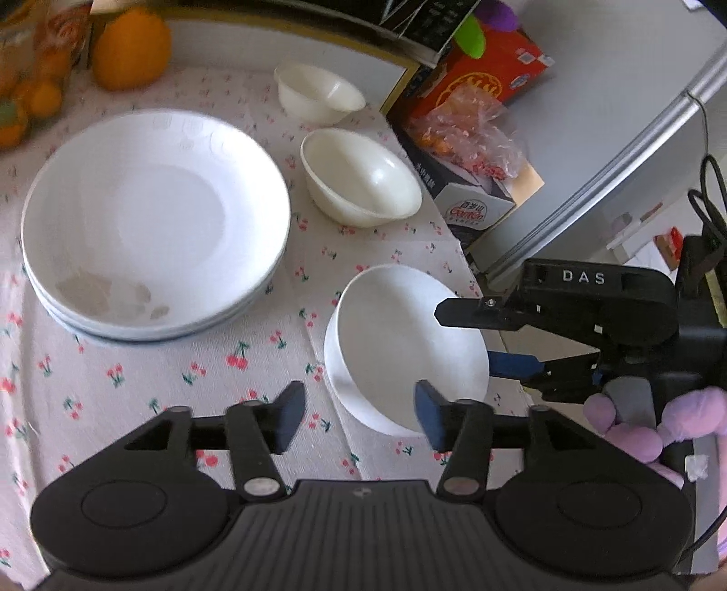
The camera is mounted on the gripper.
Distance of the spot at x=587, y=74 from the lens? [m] 0.493 meters
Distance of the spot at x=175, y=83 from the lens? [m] 0.283 meters
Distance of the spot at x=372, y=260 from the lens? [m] 0.281 meters
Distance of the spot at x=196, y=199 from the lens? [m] 0.210 meters
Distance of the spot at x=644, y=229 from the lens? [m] 1.763 meters
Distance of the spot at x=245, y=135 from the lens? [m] 0.211 meters
